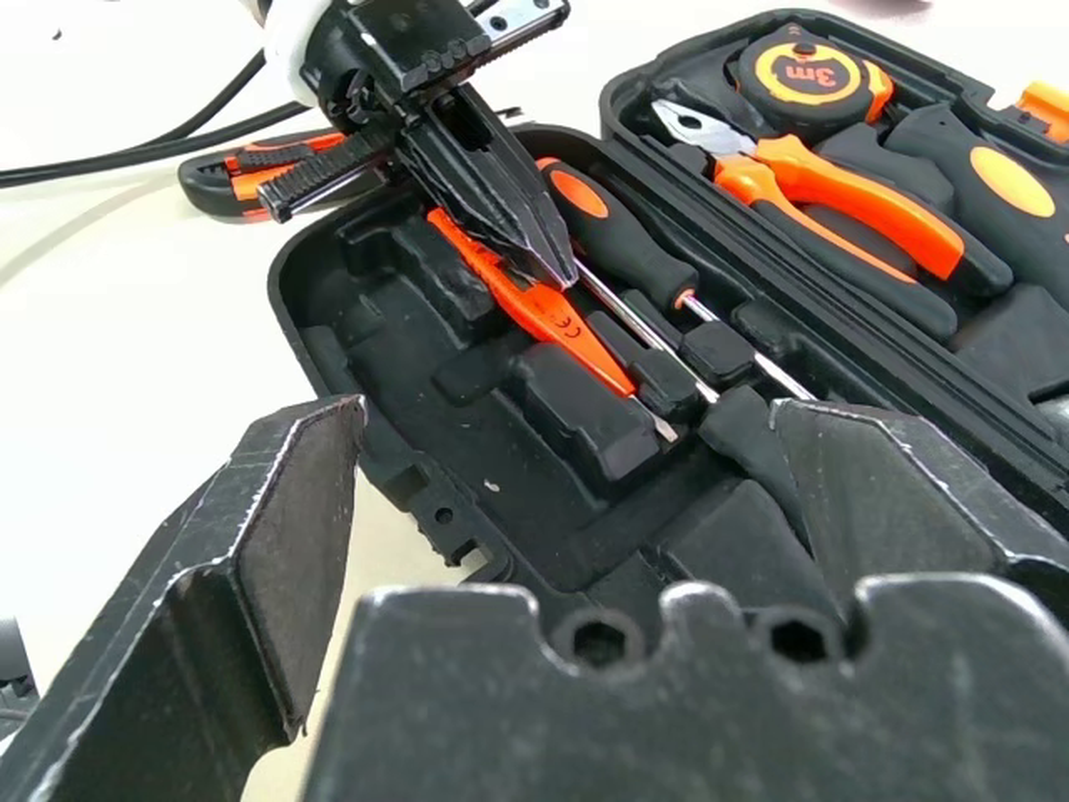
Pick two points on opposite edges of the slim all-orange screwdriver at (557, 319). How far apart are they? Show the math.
Actual span ≈ 1.7 cm
Endpoints: (541, 341), (571, 302)
Span in pixels = sqrt((571 - 541)^2 + (341 - 302)^2) = 49 px
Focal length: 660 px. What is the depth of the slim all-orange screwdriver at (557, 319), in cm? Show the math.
Depth = focal length * actual span / span in pixels = 660 * 1.7 / 49 = 22.9 cm
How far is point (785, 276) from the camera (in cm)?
21.9
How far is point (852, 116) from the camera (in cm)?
26.7
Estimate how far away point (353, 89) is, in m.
0.208
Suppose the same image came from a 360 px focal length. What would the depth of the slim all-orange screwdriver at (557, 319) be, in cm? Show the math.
Depth = focal length * actual span / span in pixels = 360 * 1.7 / 49 = 12.5 cm
